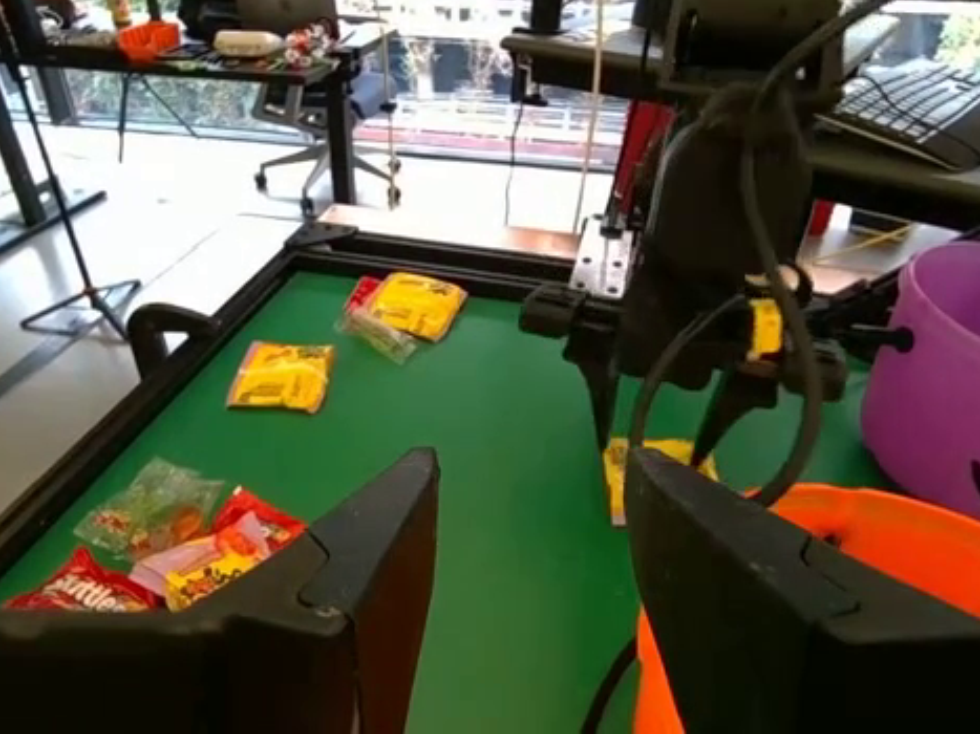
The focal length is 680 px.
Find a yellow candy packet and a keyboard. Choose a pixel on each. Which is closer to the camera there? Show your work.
Yellow candy packet: pixel (416, 303), depth ≈ 62.3 cm
Keyboard: pixel (930, 108), depth ≈ 87.2 cm
Depths: 62.3 < 87.2
Answer: yellow candy packet
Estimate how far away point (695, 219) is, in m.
0.288
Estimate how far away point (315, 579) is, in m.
0.064
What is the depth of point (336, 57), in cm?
191.4
